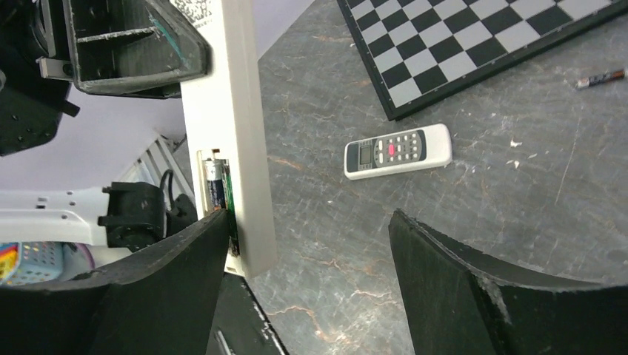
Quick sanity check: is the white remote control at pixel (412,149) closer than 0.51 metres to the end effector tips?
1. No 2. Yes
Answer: 2. Yes
